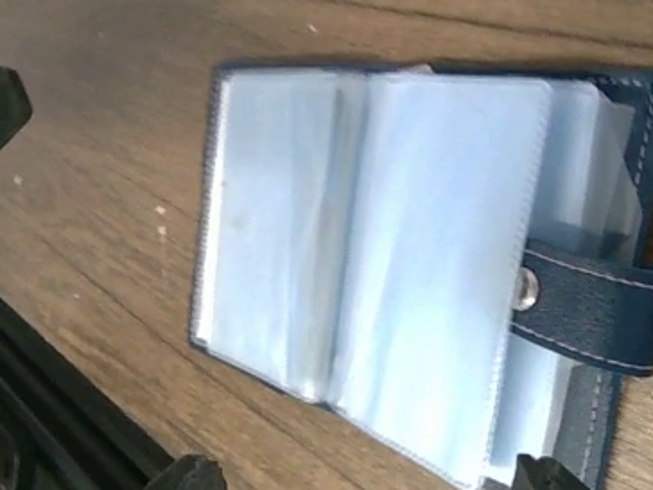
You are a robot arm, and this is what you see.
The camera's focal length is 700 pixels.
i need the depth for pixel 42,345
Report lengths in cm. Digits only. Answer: 36.5
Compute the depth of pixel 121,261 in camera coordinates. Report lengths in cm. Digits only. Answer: 30.6
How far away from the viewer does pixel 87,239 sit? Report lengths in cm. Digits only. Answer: 32.6
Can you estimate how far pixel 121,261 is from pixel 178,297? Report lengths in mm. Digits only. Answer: 45
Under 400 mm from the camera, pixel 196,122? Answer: yes
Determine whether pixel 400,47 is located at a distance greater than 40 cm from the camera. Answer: no
